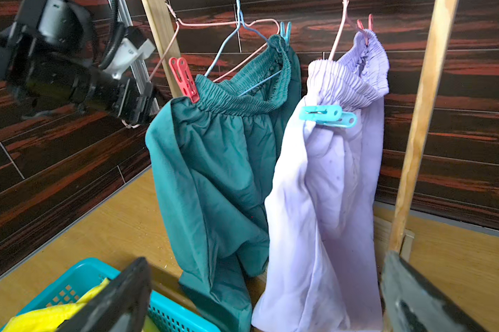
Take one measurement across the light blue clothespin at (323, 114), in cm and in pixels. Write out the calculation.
True size ≈ 5.1 cm
Edges: (300, 113), (356, 117)
Size in pixels = √((356 − 300)² + (117 − 113)²) = 56 px
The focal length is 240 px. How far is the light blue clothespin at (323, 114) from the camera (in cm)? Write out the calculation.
Depth = focal length × true size / size in pixels = 240 × 5.1 / 56 = 21.9 cm
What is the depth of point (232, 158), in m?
0.38
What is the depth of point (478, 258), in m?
0.49
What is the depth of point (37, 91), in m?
0.31
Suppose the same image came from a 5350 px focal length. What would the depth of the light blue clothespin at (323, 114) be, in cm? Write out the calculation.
Depth = focal length × true size / size in pixels = 5350 × 5.1 / 56 = 487.2 cm
